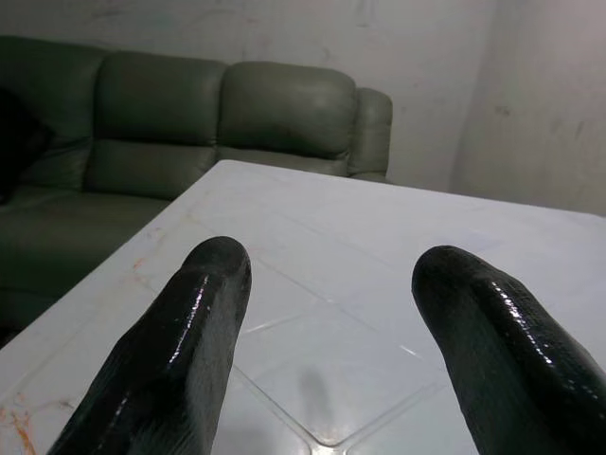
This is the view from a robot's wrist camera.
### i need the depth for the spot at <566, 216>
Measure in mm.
About 844 millimetres.

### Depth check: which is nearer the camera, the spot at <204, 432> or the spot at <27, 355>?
The spot at <204, 432>.

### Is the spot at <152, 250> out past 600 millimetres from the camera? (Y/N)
N.

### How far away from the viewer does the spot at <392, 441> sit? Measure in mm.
About 223 millimetres.

